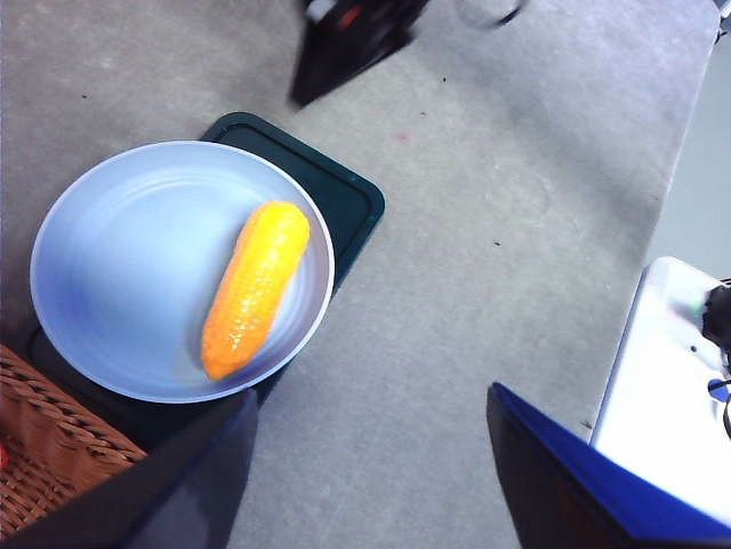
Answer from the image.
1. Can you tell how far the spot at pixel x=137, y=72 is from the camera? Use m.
0.470 m
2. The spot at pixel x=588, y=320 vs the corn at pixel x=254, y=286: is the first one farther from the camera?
Yep
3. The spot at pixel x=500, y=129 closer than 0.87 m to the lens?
Yep
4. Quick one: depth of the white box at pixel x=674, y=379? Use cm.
43.5 cm
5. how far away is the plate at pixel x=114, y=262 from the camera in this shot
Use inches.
15.2 in
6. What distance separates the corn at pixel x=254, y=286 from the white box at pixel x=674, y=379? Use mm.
351 mm
